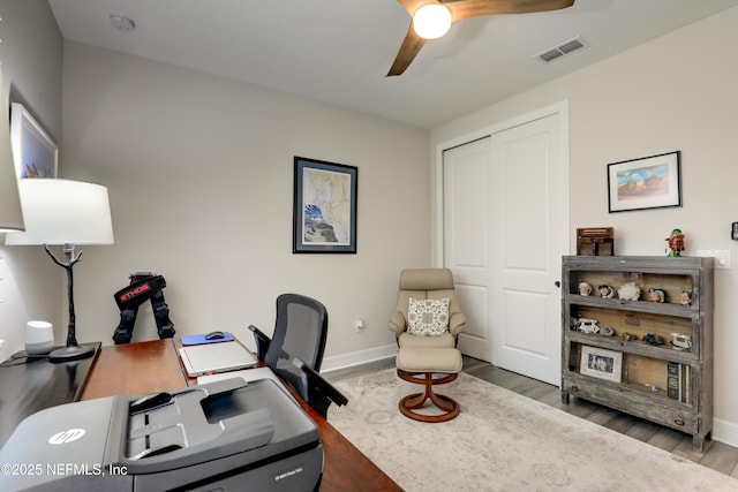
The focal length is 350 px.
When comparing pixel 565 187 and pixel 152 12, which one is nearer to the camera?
pixel 152 12

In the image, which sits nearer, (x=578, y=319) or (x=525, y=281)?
(x=578, y=319)

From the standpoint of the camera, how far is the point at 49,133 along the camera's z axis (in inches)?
82.5

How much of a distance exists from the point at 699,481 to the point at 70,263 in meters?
3.33

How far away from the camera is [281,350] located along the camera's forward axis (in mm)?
1656

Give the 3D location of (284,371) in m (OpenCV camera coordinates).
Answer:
(-0.37, 0.55, 1.53)

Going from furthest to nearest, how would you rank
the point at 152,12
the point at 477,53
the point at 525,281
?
the point at 525,281 → the point at 477,53 → the point at 152,12

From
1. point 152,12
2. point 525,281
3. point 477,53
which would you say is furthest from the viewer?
point 525,281

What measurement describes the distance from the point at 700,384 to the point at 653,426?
1.59 feet

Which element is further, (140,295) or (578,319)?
(578,319)

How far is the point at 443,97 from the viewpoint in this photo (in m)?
3.44

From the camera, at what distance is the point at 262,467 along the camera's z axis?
585mm

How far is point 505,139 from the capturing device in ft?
11.5

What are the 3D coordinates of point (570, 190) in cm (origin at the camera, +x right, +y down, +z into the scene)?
(174, -48, 301)

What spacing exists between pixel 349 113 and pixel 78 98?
2264 millimetres

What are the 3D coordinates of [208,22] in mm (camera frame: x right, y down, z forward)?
(-1063, -1478, 2309)

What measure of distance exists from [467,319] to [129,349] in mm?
3185

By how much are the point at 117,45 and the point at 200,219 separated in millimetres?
1352

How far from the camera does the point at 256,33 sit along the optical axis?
7.97ft

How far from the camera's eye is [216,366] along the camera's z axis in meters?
1.33

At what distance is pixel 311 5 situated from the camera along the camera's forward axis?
2.15 meters

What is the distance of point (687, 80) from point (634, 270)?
1344 millimetres

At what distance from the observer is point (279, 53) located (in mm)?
2672
